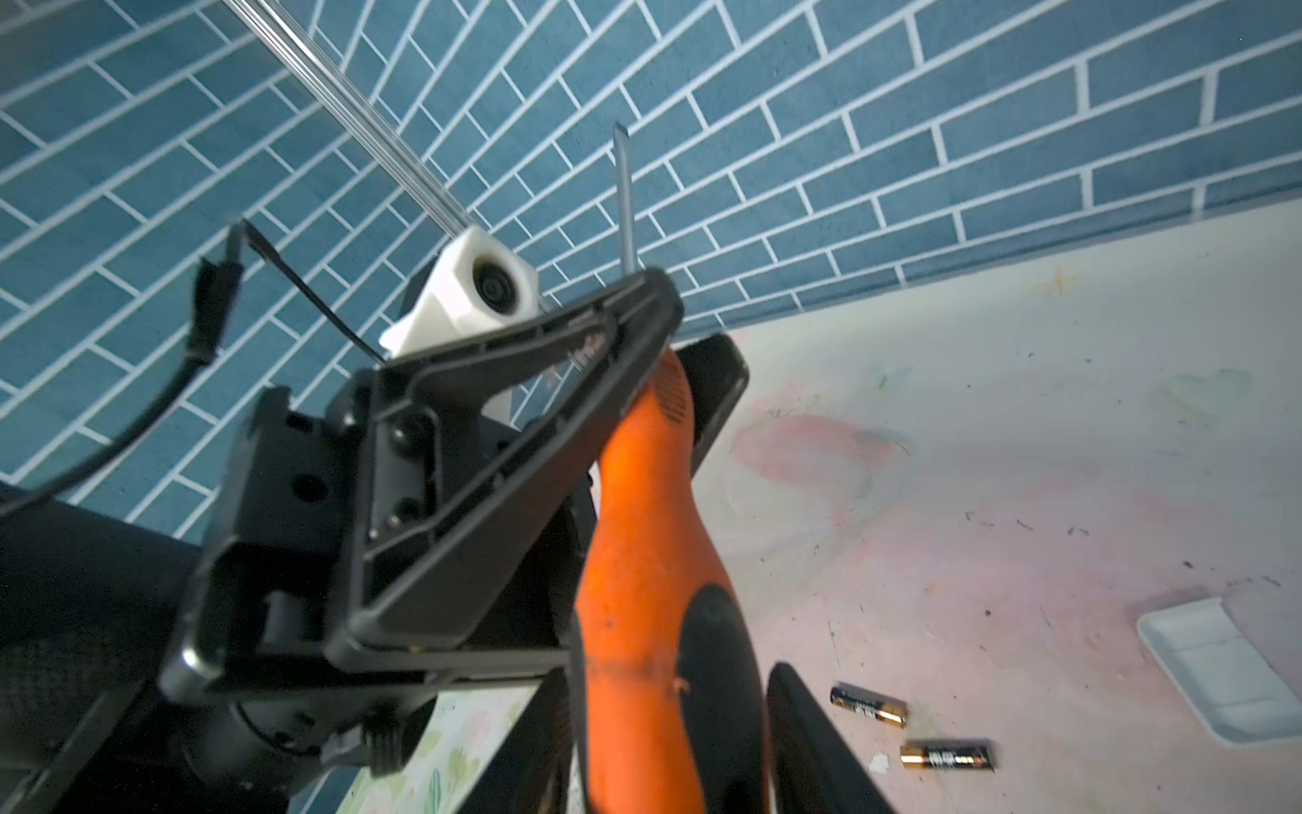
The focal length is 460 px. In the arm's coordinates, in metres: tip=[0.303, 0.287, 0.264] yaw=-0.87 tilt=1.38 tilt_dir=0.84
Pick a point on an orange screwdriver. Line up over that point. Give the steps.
Orange screwdriver: at (648, 564)
Going straight down, the gripper lands: below the image
Error right in the image ≈ 0.020 m
Error up in the image ≈ 0.003 m
Image right, in the arm's axes = (cos(yaw), sin(yaw)) = (cos(-0.87), sin(-0.87)) = (0.645, -0.764)
Image up, in the arm's axes = (-sin(yaw), cos(yaw)) = (0.764, 0.645)
Move = error right · image right + error up · image up = 0.020 · (0.645, -0.764) + 0.003 · (0.764, 0.645) = (0.015, -0.013) m
New position = tip + move = (0.303, 0.287) + (0.015, -0.013) = (0.318, 0.274) m
Distance to move = √(0.015² + (-0.013)²) = 0.01985 m
Lined up before moving (within 0.02 m)? 0.01985 < 0.02, so yes
